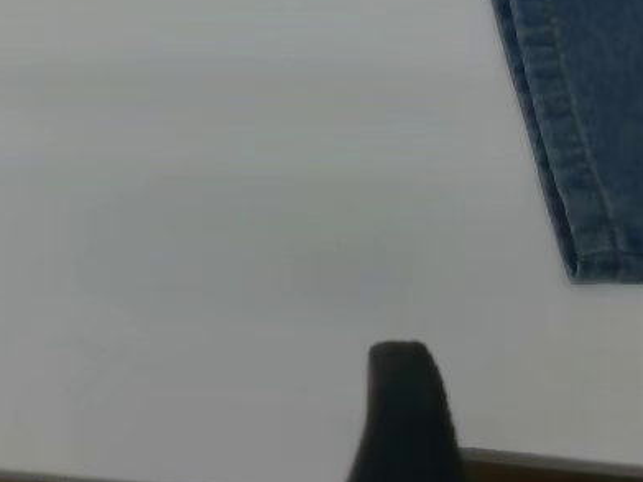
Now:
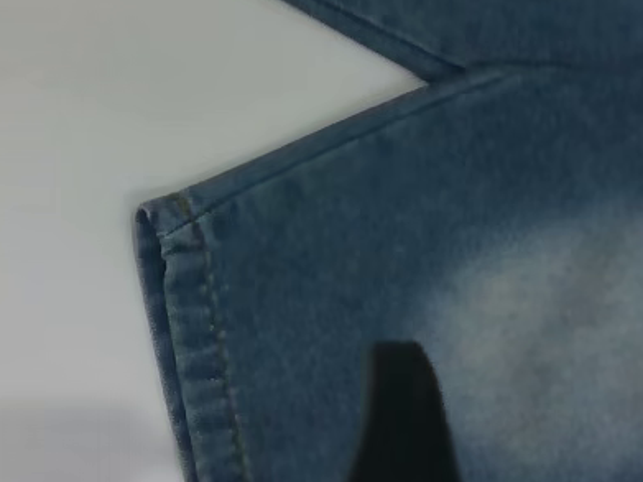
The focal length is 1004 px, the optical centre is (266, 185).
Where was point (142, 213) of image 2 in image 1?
out of view
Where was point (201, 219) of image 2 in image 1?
out of view
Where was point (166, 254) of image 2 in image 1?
out of view
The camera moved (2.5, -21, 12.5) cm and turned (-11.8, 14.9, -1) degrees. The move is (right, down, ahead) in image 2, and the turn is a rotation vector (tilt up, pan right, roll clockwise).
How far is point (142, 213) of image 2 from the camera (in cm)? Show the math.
Same point in image 1: out of view, so can't triangulate
Depth ≈ 30.6 cm
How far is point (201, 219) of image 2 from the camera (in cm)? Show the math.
Same point in image 1: out of view, so can't triangulate
Depth ≈ 30.8 cm
